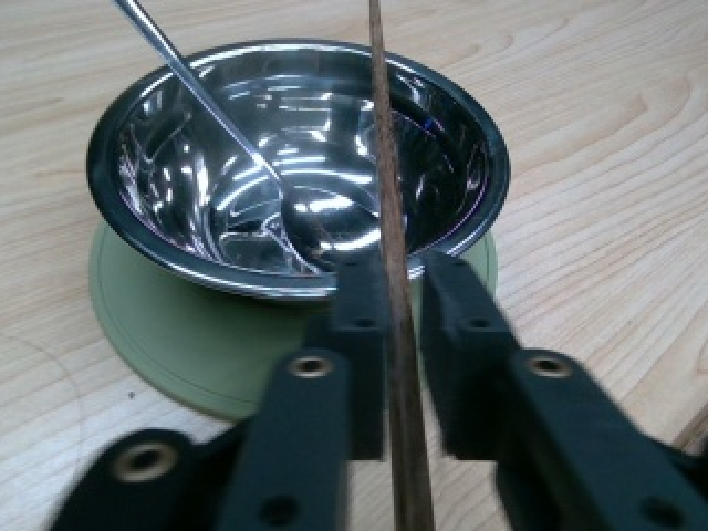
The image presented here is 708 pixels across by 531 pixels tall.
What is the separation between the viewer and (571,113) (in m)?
0.279

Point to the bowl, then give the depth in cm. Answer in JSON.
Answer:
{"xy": [297, 167], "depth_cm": 20.0}

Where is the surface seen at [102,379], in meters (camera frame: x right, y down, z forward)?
(-0.082, 0.037, 0.155)

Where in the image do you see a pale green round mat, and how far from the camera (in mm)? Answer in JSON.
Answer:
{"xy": [182, 332], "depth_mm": 164}

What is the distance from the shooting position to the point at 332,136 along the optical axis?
205 millimetres

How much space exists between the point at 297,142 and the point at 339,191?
0.029 metres

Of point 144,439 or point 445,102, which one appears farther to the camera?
point 445,102

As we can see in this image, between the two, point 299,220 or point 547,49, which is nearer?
point 299,220

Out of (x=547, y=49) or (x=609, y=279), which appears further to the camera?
(x=547, y=49)

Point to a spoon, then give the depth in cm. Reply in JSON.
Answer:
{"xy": [215, 122], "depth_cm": 18.7}

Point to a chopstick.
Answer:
(386, 167)

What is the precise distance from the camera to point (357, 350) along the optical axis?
0.077 metres

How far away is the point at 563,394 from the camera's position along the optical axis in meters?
0.064

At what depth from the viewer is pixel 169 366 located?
0.156m

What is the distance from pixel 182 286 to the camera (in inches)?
6.90

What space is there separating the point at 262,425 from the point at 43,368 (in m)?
0.132

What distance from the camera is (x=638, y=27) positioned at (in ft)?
1.201

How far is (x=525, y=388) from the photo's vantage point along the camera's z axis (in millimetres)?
66

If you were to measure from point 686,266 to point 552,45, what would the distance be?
200 millimetres

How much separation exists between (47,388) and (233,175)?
0.097 m

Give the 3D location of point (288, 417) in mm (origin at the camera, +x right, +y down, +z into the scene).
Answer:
(-8, 19, 62)
